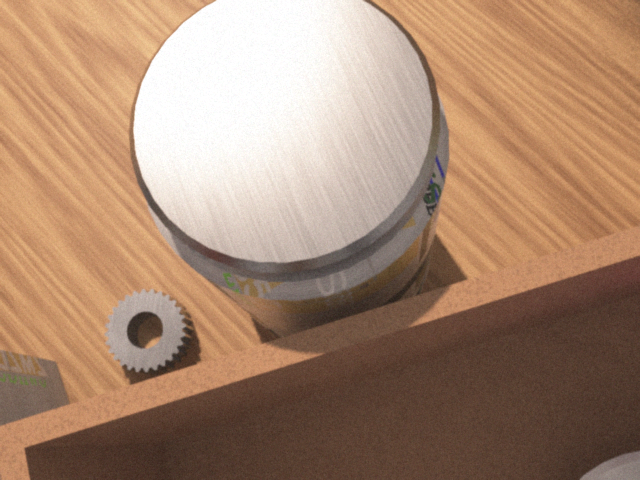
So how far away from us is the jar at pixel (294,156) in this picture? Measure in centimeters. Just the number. 17.8
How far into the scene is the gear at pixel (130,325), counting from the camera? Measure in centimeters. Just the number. 30.8
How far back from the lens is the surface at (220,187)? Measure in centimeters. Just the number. 17.7
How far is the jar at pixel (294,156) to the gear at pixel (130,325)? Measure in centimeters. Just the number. 15.8
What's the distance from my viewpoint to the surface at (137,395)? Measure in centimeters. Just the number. 19.0
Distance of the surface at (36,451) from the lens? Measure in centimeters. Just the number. 19.5
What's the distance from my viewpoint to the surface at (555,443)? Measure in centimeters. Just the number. 28.7
